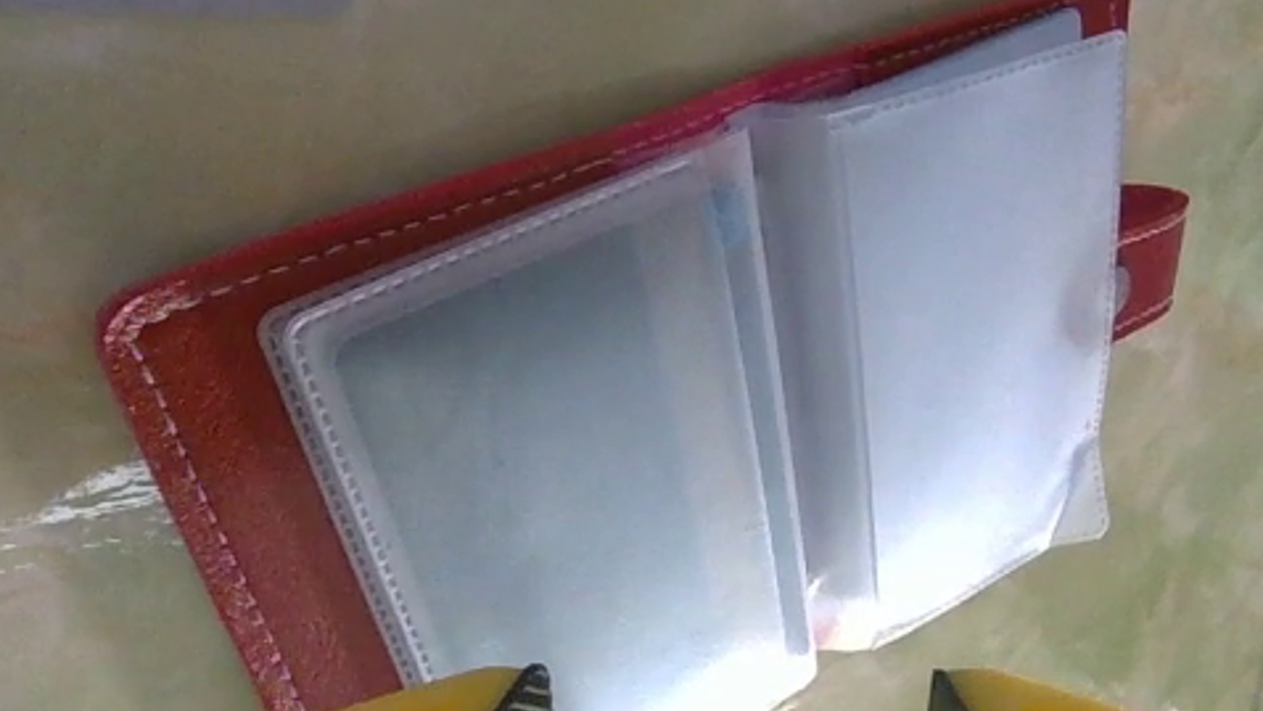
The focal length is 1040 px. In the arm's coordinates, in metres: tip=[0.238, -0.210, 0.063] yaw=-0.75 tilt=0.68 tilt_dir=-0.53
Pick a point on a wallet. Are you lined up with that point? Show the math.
Wallet: pixel (675, 403)
Where the gripper would land if it went straight down: (539, 485)
Gap right in the picture ≈ 0.019 m
Gap up in the picture ≈ 0.006 m
Picture right, in the arm's axes = (cos(yaw), sin(yaw)) = (cos(-0.75), sin(-0.75)) = (0.732, -0.682)
Picture up, in the arm's axes = (-sin(yaw), cos(yaw)) = (0.682, 0.732)
Move = gap right · picture right + gap up · picture up = 0.019 · (0.732, -0.682) + 0.006 · (0.682, 0.732) = (0.018, -0.009) m
New position = tip + move = (0.238, -0.210) + (0.018, -0.009) = (0.256, -0.219) m
Distance to move = √(0.018² + (-0.009)²) = 0.02012 m
Lined up (within 0.02 m)? 0.02012 ≥ 0.02, so no
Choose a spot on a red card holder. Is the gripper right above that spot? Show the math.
Red card holder: pixel (186, 368)
Where the gripper would land if it went straight down: (539, 485)
Gap right in the picture ≈ -0.033 m
Gap up in the picture ≈ 0.021 m
Picture right, in the arm's axes = (cos(yaw), sin(yaw)) = (cos(-0.75), sin(-0.75)) = (0.732, -0.682)
Picture up, in the arm's axes = (-sin(yaw), cos(yaw)) = (0.682, 0.732)
Move = gap right · picture right + gap up · picture up = -0.033 · (0.732, -0.682) + 0.021 · (0.682, 0.732) = (-0.010, 0.038) m
New position = tip + move = (0.238, -0.210) + (-0.010, 0.038) = (0.228, -0.172) m
Distance to move = √((-0.010)² + 0.038²) = 0.039 m
Lined up (within 0.02 m)? 0.039 ≥ 0.02, so no
